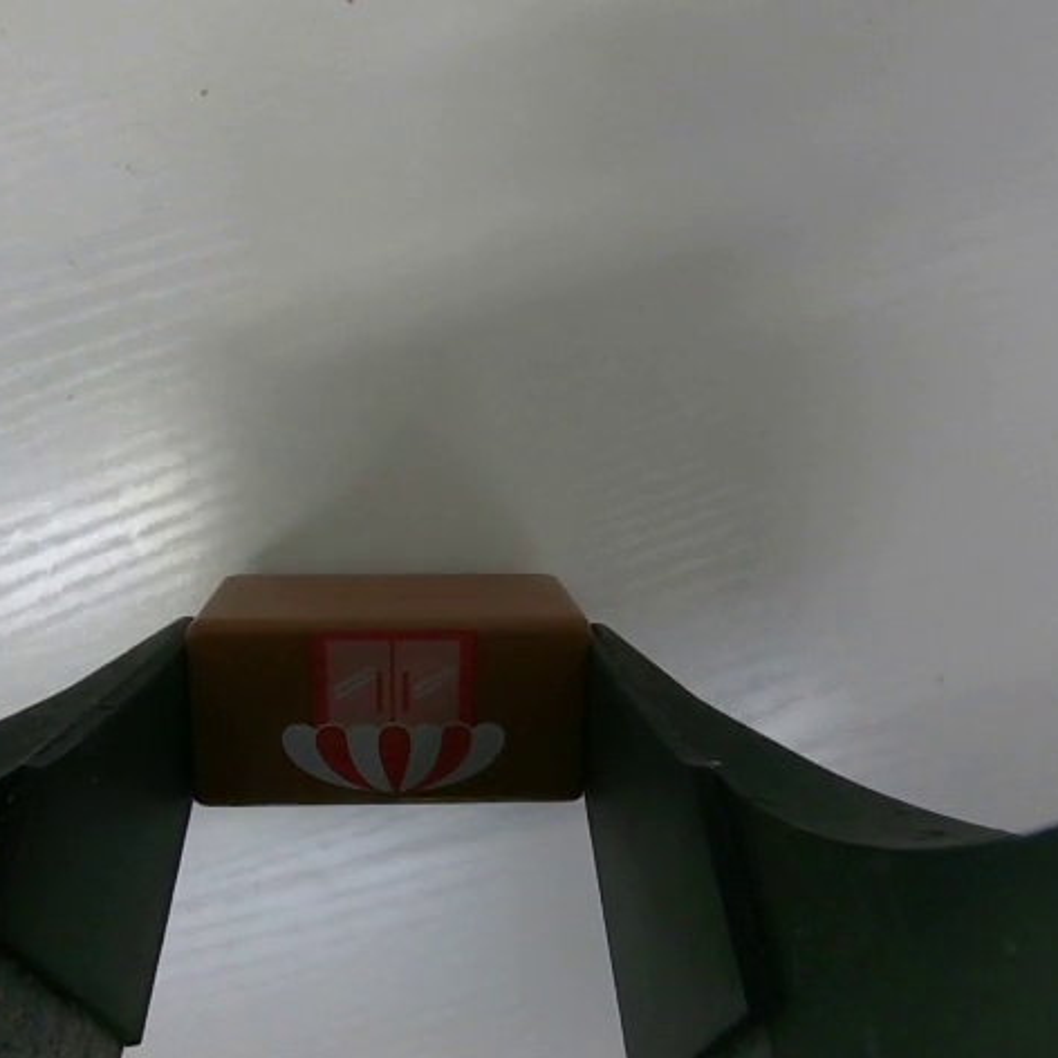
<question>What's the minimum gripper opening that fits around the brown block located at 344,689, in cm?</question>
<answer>3.7 cm</answer>
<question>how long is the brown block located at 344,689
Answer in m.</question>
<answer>0.057 m</answer>
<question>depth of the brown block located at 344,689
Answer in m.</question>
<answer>0.127 m</answer>
